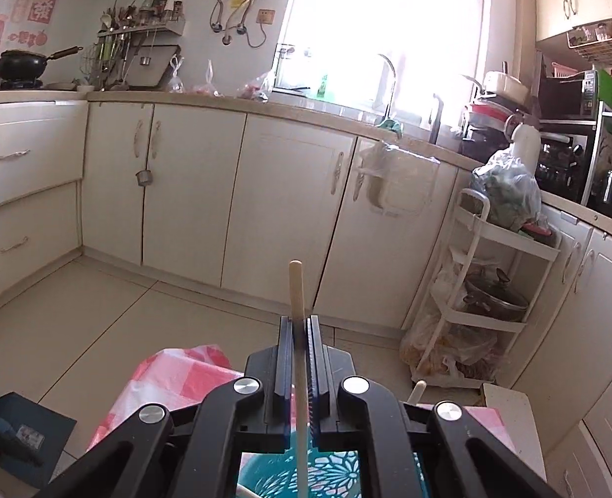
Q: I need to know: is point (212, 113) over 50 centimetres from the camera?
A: Yes
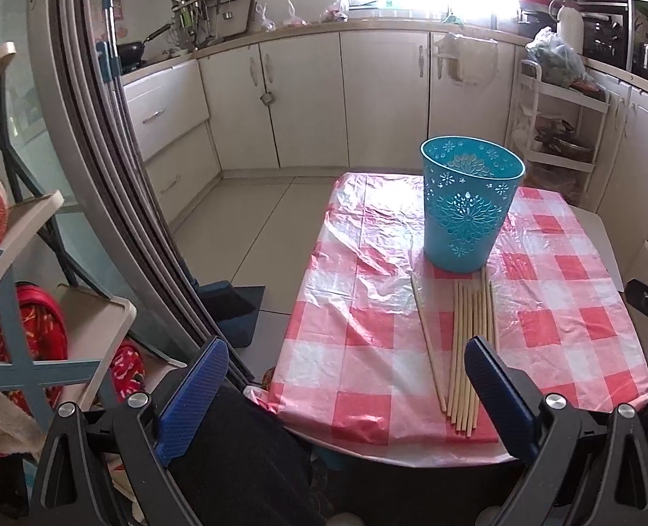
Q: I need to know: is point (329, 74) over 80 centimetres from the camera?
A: Yes
